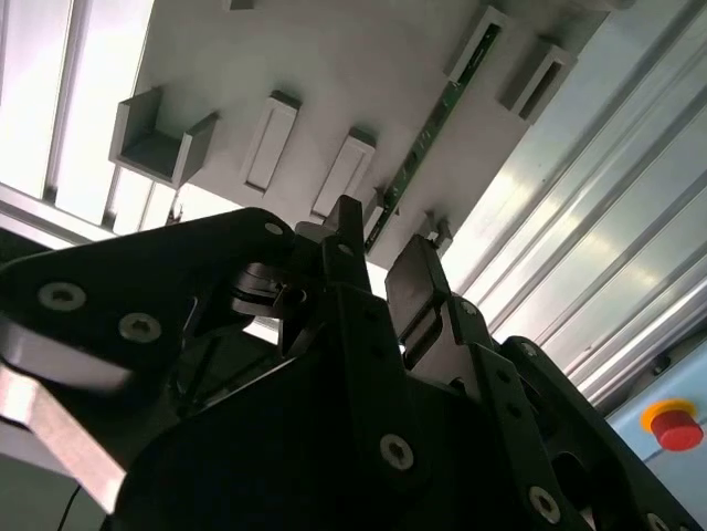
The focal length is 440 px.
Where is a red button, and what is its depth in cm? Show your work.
Pixel: (678, 434)
Edge pixels: (659, 441), (694, 420)
Size in pixels = √((694 - 659)² + (441 - 420)²) = 41 px
Real size ≈ 2.7 cm
Depth = focal length × real size / size in pixels = 440 × 2.7 / 41 = 29.0 cm
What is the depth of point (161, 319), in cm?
7.3
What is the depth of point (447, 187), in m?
0.265
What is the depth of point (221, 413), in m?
0.067
